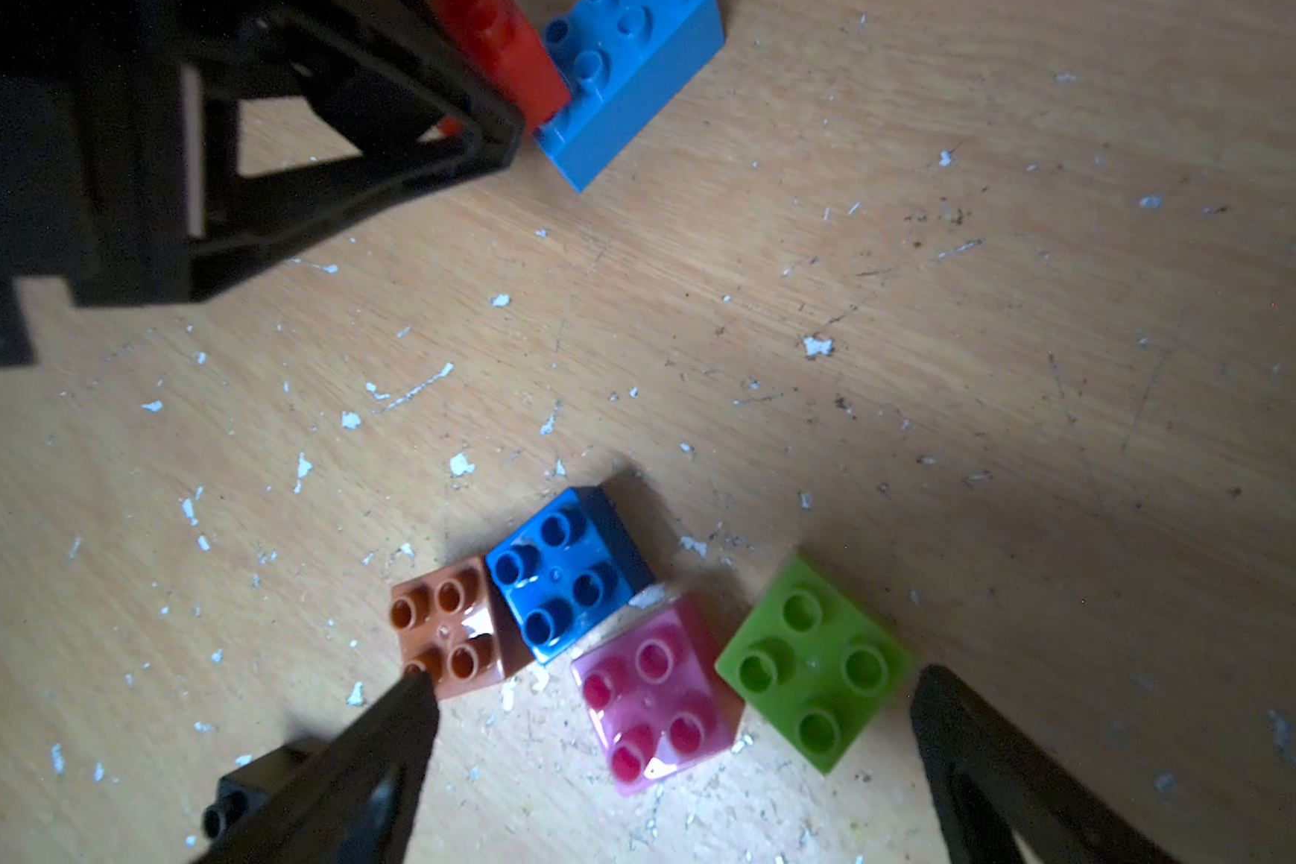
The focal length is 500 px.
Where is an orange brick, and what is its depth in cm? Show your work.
Pixel: (461, 642)
Endpoints: (400, 651), (508, 611)
Apparent size = √((508 - 400)² + (651 - 611)²) = 115 px
Real size ≈ 3.3 cm
Depth = focal length × real size / apparent size = 500 × 3.3 / 115 = 14.3 cm
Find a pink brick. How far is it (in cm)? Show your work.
Pixel: (665, 713)
Endpoints: (594, 726), (713, 668)
Apparent size = √((713 - 594)² + (726 - 668)²) = 132 px
Real size ≈ 3.3 cm
Depth = focal length × real size / apparent size = 500 × 3.3 / 132 = 12.5 cm
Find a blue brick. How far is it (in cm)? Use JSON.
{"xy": [640, 33], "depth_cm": 14.0}
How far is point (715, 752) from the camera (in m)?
0.115
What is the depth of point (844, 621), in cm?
11.1
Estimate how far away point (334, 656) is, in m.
0.170
